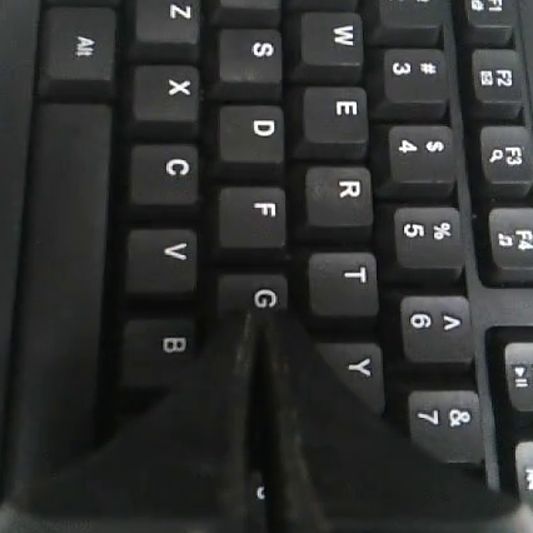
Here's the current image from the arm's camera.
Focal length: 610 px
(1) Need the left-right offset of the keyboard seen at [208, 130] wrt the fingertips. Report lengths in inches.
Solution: left 0.4 in
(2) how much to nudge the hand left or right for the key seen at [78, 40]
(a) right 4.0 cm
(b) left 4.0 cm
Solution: b
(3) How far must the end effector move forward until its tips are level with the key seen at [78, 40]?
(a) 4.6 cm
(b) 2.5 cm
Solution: a
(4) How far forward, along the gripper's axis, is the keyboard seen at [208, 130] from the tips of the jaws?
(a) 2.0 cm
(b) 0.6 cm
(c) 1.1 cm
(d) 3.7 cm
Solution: d
